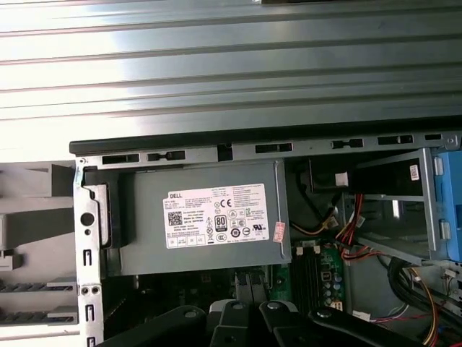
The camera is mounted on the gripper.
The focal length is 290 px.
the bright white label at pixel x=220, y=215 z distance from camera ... 22 centimetres.
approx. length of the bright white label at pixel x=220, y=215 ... 8 centimetres.
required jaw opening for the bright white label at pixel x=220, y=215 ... 4 centimetres.
